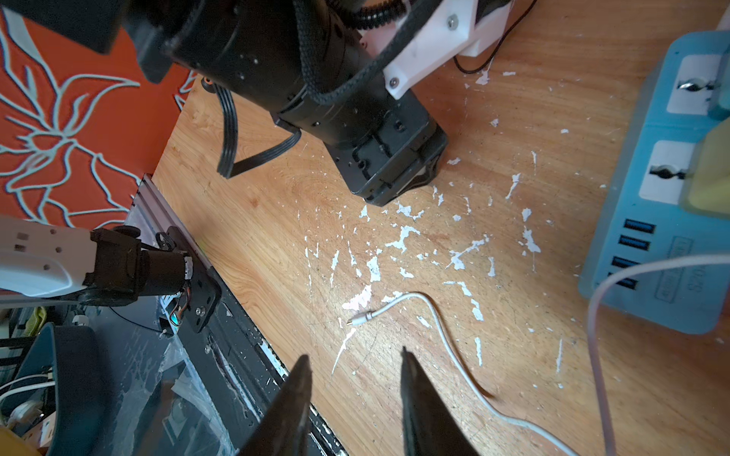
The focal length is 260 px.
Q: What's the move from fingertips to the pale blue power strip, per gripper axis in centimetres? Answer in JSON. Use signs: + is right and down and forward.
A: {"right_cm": 16.5, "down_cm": -1.9, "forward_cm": 6.7}
